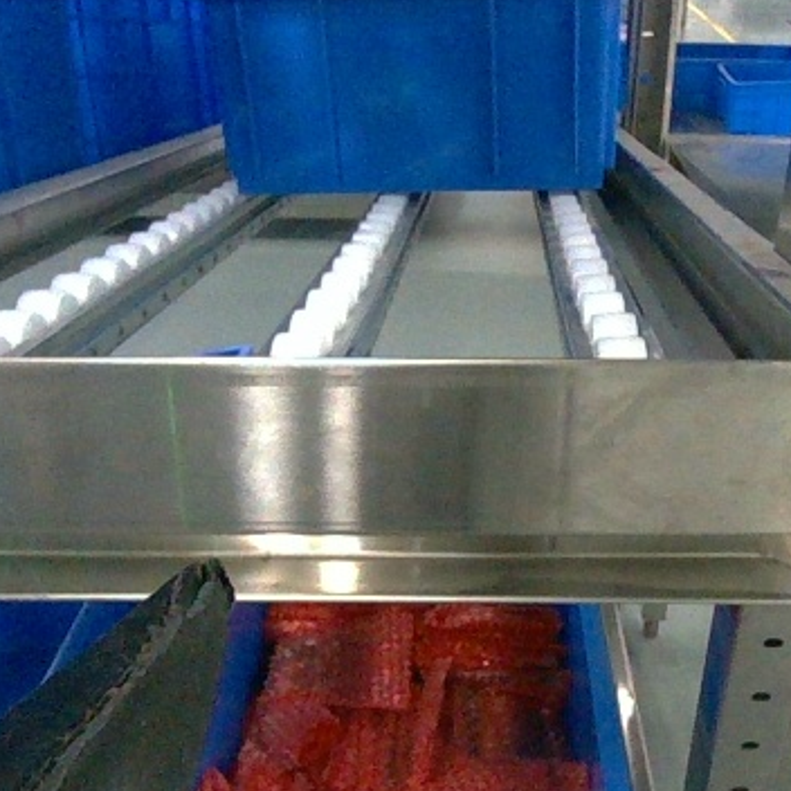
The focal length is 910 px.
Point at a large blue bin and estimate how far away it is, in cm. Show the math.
Location: (439, 79)
Edge pixels: (222, 89), (617, 77)
Apparent size = √((617 - 222)² + (89 - 77)²) = 395 px
True size ≈ 31.5 cm
Distance from the camera = focal length · true size / apparent size = 910 · 31.5 / 395 = 72.6 cm
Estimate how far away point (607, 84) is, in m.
0.71
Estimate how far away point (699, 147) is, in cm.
103.6
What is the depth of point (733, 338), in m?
0.43
